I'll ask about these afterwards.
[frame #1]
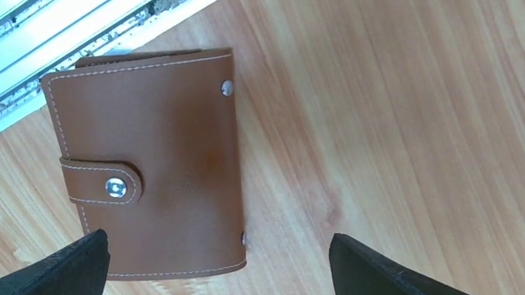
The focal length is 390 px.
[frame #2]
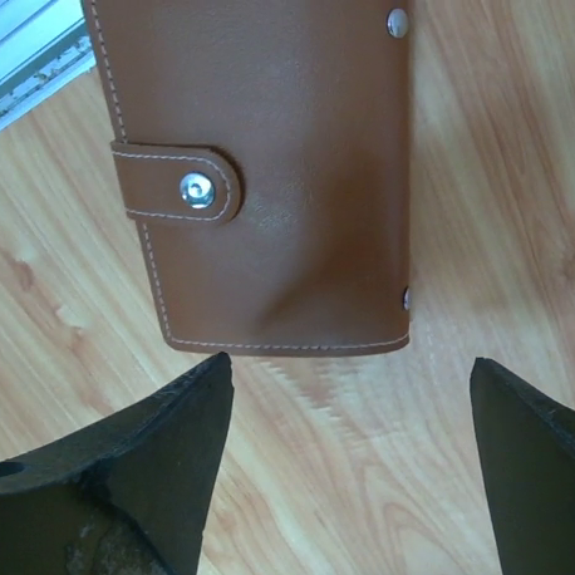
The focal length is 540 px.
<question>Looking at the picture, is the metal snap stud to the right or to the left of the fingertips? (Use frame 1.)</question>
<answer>Left</answer>
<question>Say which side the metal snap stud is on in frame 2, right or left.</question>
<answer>Left</answer>
